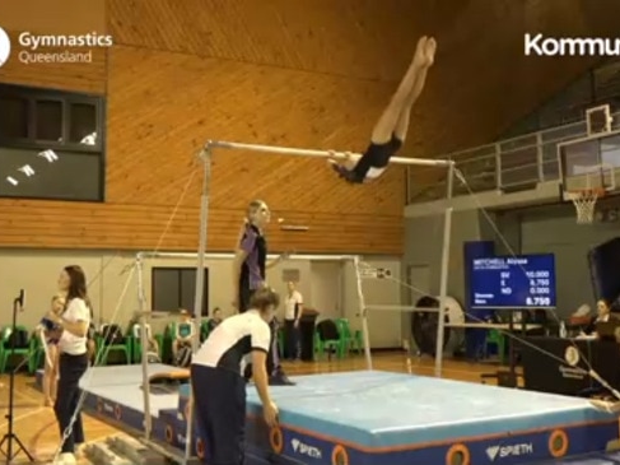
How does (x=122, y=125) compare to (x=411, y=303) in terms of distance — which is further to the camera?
(x=411, y=303)

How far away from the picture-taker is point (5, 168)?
14024 mm

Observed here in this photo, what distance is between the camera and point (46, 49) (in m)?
14.5

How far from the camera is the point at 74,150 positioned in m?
14.6

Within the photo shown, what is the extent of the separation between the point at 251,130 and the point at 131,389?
316 inches

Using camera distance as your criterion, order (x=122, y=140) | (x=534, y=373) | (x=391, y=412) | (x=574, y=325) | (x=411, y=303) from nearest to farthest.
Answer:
(x=391, y=412)
(x=534, y=373)
(x=574, y=325)
(x=122, y=140)
(x=411, y=303)

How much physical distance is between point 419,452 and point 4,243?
37.2 ft

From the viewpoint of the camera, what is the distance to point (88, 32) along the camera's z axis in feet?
48.4

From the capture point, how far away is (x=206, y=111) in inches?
623

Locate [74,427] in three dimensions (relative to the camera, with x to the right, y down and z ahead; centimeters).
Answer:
(-196, 162, 648)

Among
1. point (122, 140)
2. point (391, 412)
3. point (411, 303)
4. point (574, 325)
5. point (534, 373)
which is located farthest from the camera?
point (411, 303)

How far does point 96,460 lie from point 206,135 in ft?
32.9

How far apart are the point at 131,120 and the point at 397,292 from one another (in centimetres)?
714

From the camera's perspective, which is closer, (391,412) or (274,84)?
(391,412)

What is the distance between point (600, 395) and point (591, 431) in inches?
162

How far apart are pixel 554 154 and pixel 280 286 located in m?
6.18

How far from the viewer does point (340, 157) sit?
5828 millimetres

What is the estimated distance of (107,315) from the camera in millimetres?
14681

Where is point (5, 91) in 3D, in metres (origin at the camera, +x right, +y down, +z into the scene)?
(-5.48, -2.55, 14.10)

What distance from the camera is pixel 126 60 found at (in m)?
15.1

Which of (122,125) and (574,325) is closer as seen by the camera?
(574,325)

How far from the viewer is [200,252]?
5548mm

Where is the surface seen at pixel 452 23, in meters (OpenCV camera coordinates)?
(3.43, -5.02, 18.44)
